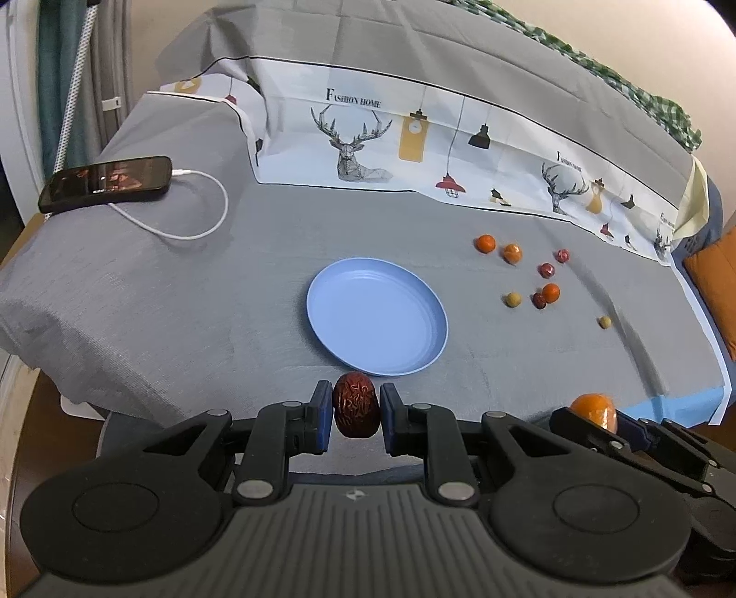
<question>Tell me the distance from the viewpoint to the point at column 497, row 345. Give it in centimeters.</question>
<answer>49.7</answer>
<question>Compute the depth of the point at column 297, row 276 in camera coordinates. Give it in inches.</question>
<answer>19.3</answer>
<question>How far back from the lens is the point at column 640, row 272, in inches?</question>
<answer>31.5</answer>
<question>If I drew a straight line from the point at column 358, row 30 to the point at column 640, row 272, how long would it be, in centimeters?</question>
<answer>103.8</answer>
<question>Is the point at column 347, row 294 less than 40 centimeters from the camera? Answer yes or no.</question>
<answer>no</answer>
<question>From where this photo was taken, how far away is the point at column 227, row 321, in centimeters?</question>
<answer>37.2</answer>
